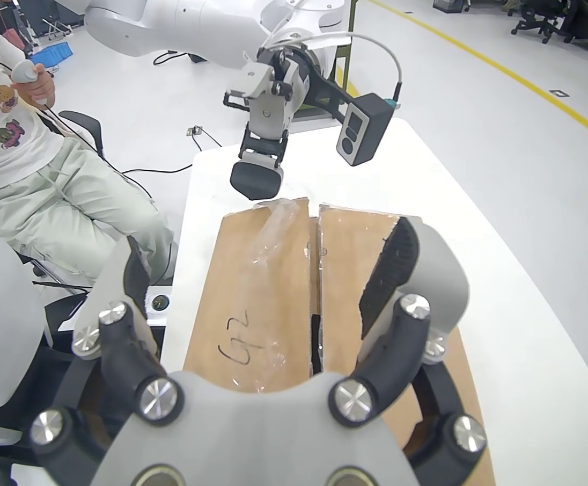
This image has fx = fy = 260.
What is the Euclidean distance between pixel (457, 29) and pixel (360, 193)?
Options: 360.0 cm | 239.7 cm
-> 360.0 cm
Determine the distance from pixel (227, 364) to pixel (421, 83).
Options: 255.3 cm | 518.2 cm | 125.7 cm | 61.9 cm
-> 255.3 cm
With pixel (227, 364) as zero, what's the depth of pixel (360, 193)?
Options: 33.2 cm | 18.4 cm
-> 33.2 cm
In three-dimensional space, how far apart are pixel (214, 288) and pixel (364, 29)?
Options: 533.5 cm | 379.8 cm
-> 379.8 cm
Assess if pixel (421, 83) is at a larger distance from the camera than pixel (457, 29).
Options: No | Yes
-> No
